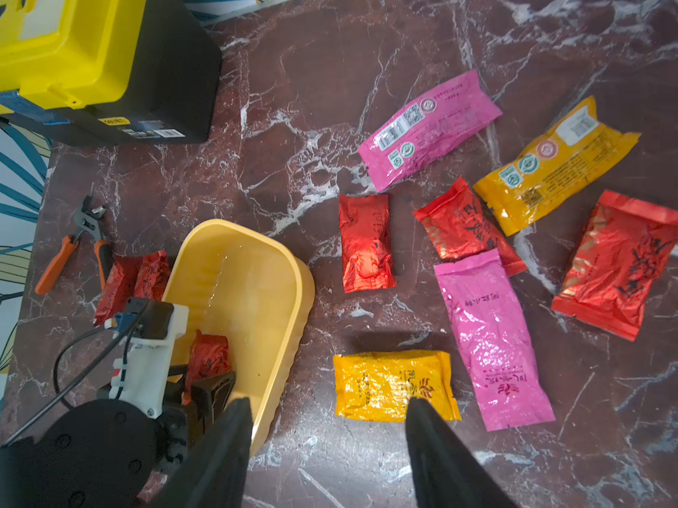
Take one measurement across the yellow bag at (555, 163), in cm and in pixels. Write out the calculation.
True size ≈ 5.3 cm
Edges: (536, 139), (577, 191)
Apparent size = √((577 - 536)² + (191 - 139)²) = 66 px
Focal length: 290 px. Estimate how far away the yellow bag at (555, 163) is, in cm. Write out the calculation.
Distance from the camera = focal length · true size / apparent size = 290 · 5.3 / 66 = 23.3 cm
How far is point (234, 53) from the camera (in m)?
0.433
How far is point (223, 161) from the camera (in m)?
0.411
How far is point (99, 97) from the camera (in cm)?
30.0
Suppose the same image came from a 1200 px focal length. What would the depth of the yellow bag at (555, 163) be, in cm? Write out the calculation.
Distance from the camera = focal length · true size / apparent size = 1200 · 5.3 / 66 = 96.4 cm
